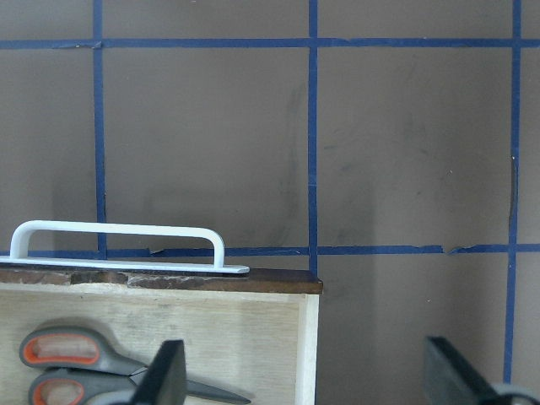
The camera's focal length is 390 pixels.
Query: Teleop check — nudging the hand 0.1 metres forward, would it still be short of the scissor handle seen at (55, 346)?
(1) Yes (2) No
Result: (1) Yes
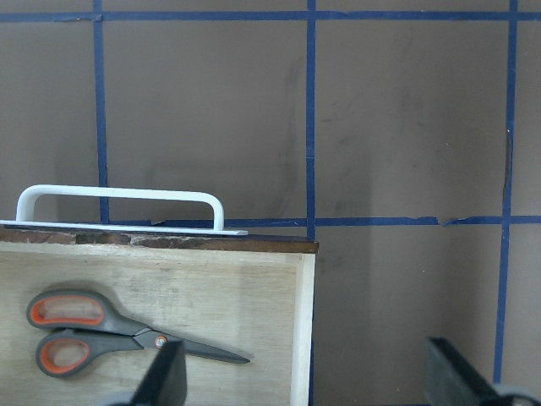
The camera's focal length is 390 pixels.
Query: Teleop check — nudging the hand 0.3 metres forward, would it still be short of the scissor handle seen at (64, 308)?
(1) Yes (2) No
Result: (2) No
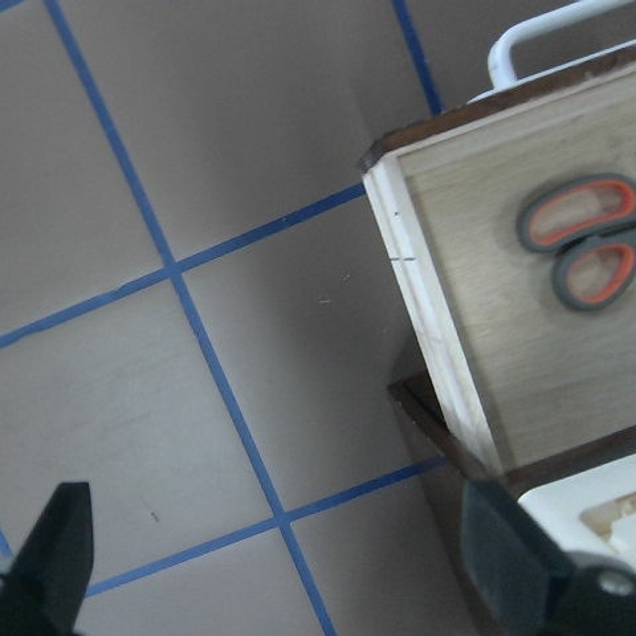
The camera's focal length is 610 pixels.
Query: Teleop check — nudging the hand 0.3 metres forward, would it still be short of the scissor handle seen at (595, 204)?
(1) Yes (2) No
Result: (2) No
